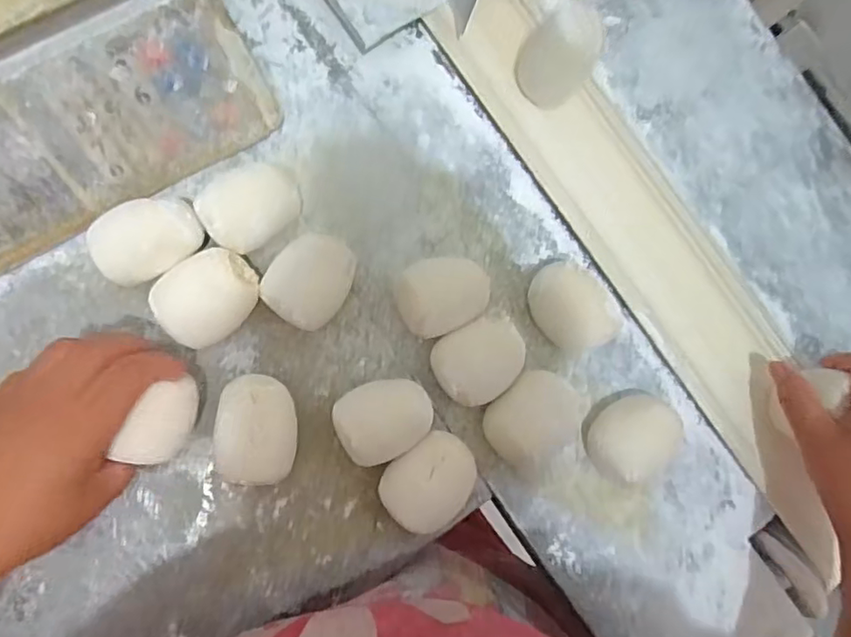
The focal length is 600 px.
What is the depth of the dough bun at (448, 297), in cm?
40.6
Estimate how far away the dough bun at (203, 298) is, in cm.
38.0
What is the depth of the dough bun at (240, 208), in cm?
39.0
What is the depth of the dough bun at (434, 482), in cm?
38.8
